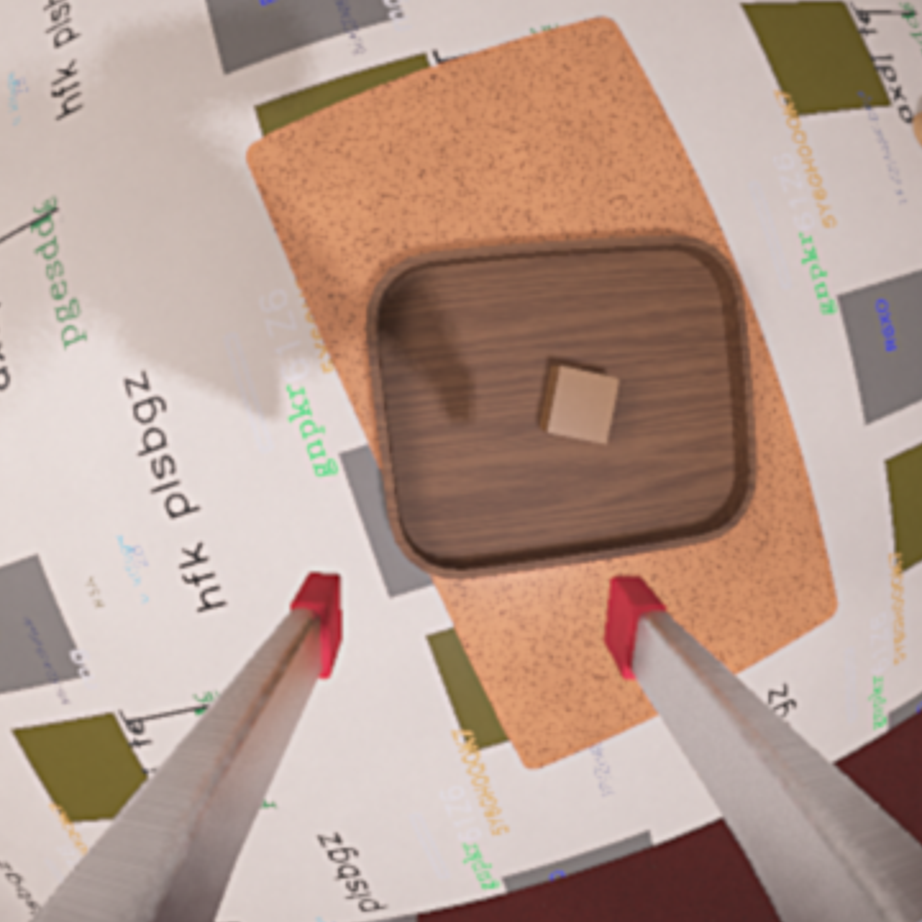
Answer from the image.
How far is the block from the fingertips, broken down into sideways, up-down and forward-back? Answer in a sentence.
I can touch the block with my fingertips by moving 63 millimetres to the right, 38 millimetres up and 172 millimetres forward.
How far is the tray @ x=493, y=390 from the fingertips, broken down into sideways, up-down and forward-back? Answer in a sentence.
I can touch the tray with my fingertips by moving 19 millimetres to the right, 43 millimetres up and 194 millimetres forward.
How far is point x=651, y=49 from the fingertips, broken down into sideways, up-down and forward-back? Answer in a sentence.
I can touch point x=651, y=49 with my fingertips by moving 122 millimetres to the right, 259 millimetres up and 210 millimetres forward.
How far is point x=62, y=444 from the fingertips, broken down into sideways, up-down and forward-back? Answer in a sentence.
I can touch point x=62, y=444 with my fingertips by moving 242 millimetres to the left, 14 millimetres up and 188 millimetres forward.
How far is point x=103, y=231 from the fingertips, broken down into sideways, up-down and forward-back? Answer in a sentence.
I can touch point x=103, y=231 with my fingertips by moving 212 millimetres to the left, 142 millimetres up and 194 millimetres forward.
